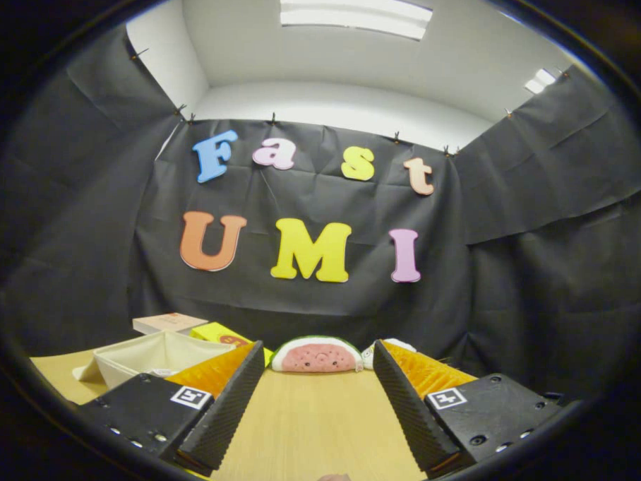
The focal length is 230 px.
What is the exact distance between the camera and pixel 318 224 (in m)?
1.10

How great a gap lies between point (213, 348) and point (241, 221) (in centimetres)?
77.2

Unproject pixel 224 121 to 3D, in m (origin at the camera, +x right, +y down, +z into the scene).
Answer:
(-0.671, -0.937, 1.258)

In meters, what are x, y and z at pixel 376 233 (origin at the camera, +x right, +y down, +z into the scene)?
(0.283, -0.041, 1.127)

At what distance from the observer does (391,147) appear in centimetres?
133.8

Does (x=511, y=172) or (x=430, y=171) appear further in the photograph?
(x=430, y=171)

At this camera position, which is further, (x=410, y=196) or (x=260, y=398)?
(x=410, y=196)

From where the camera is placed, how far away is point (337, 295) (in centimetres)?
101.2

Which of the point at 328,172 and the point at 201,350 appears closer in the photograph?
the point at 201,350

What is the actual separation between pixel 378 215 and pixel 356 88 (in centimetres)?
180.0

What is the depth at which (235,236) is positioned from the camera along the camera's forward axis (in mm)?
1041

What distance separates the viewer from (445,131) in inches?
66.49

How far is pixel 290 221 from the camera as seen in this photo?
1091 mm

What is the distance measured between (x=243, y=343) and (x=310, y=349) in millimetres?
240

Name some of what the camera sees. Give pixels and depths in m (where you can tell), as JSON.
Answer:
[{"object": "wooden table", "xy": [306, 429]}, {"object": "white storage box", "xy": [151, 357]}, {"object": "pale flat box", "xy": [169, 322], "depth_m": 0.600}, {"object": "watermelon slice", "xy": [318, 357], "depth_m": 0.626}, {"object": "yellow box", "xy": [218, 333], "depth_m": 0.658}]

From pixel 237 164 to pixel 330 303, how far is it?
0.99 metres

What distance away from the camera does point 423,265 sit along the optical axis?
43.28 inches

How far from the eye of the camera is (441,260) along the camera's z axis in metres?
1.10
